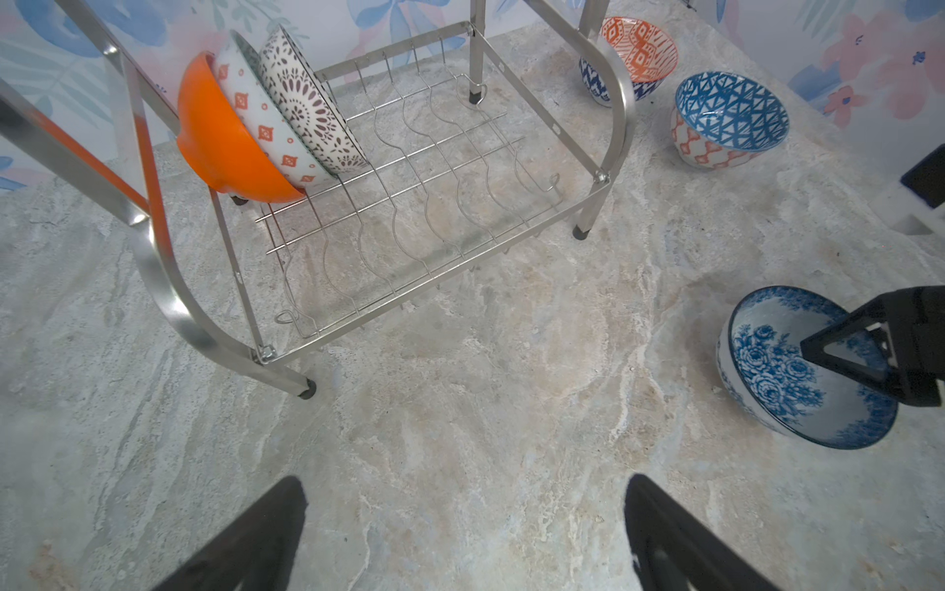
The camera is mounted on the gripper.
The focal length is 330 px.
**With columns numbered from the left edge, is the column shift that would bring the blue-white floral bowl at (802, 399) to the centre positive or negative?**
Negative.

**Taking x to grow rightward, would the offset dx = x_object - x_centre for the orange bowl at (221, 150) be negative or positive?**
Negative.

